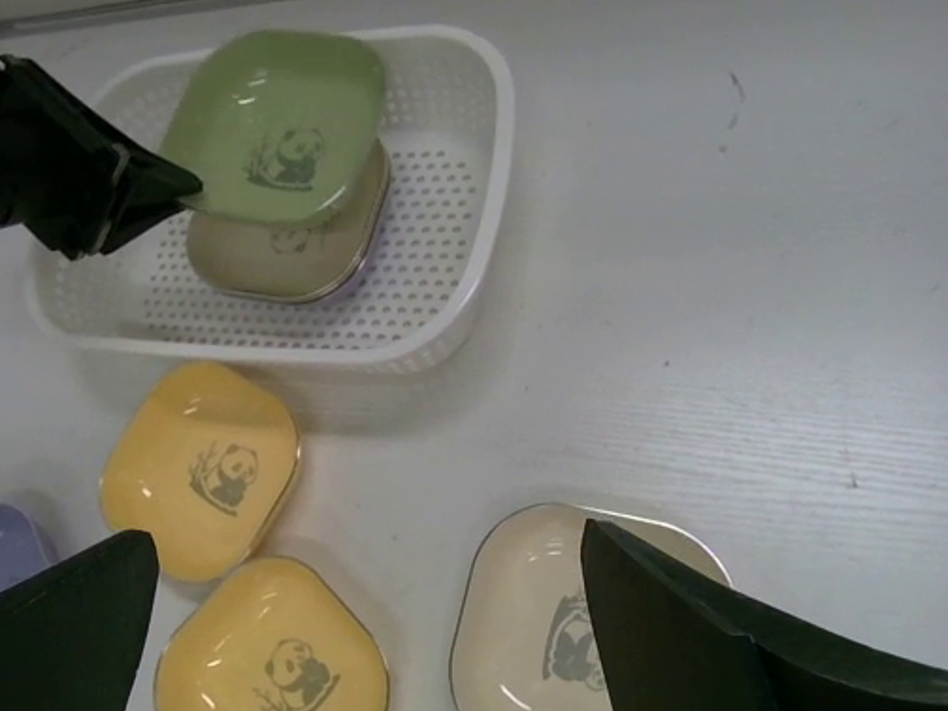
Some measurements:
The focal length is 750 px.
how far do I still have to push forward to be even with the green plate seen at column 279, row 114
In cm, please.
42.3
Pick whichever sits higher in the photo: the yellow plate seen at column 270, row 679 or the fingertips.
the fingertips
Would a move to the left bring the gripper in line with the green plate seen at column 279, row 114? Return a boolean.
true
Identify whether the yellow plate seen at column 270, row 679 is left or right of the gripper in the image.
left
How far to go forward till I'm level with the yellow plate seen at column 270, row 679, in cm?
11.4
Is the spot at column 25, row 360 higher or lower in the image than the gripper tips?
higher
